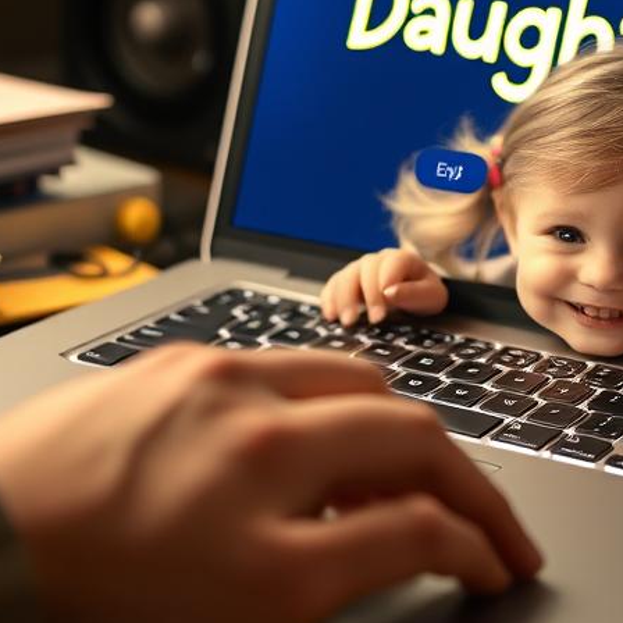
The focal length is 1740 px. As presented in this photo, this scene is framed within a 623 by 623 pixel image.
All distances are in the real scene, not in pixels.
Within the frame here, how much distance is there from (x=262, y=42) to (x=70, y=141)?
7.8 inches

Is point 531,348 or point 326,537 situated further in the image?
point 531,348

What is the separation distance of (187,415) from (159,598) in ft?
0.18

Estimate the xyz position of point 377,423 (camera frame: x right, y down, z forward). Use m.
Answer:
(0.02, 0.03, 0.53)

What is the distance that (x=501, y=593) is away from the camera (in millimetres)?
552

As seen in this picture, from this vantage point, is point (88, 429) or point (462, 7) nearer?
point (88, 429)

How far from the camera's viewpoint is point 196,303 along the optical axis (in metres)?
0.81

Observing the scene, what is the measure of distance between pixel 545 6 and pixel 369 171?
116 mm

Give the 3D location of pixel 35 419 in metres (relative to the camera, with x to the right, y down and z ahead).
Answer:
(-0.08, 0.03, 0.50)

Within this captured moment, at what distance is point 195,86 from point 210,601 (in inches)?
39.3

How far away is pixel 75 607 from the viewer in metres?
0.49

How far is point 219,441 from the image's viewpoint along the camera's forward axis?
51 cm

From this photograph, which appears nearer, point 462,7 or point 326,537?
point 326,537

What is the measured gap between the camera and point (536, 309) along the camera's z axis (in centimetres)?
75

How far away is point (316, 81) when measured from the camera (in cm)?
85

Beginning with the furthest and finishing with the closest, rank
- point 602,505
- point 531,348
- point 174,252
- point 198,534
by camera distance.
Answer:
point 174,252, point 531,348, point 602,505, point 198,534

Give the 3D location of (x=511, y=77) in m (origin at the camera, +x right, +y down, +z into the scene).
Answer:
(0.09, -0.11, 0.79)

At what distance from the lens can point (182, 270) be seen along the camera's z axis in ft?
2.80

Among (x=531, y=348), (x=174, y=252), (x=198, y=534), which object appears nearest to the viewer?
(x=198, y=534)

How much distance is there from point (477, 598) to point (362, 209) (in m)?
0.31

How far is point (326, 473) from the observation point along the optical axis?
0.52 meters

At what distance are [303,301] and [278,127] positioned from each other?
0.10 meters

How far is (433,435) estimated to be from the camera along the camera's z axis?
540 millimetres
